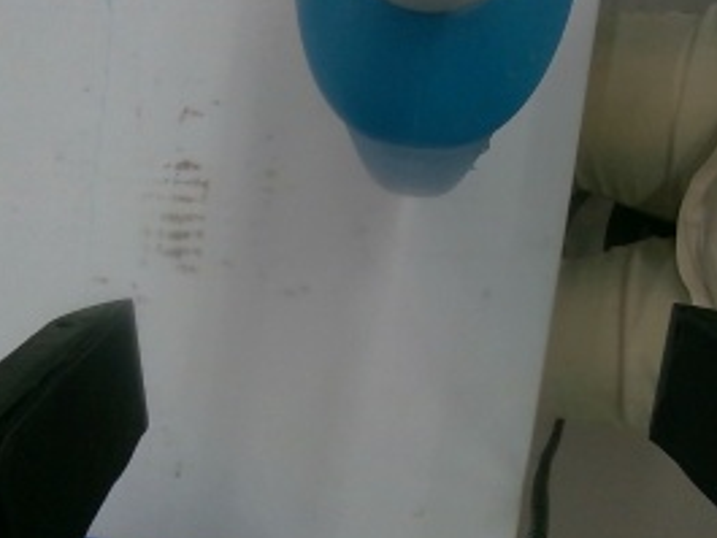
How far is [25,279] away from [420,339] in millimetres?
264

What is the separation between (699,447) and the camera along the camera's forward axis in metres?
0.085

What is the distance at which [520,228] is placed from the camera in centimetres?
36.3

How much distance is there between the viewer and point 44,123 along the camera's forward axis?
37.9cm

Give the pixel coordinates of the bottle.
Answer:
(434, 85)

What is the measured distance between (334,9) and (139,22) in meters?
0.325

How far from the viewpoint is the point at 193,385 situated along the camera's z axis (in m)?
0.379

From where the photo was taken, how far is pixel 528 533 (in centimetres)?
37.0

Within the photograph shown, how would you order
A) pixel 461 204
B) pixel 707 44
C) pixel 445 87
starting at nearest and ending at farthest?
1. pixel 445 87
2. pixel 461 204
3. pixel 707 44

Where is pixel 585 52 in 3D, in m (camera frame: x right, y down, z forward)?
(0.135, -0.128, 0.356)

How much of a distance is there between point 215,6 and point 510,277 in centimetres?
24.9

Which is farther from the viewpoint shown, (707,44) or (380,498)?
(707,44)

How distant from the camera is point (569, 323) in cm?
49.5

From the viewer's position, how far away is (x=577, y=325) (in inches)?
19.34

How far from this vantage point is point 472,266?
14.39 inches

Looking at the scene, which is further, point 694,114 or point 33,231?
point 694,114

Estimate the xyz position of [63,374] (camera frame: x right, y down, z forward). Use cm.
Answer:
(-3.8, 1.3, 7.3)

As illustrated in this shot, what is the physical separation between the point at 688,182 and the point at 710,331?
46.0 centimetres
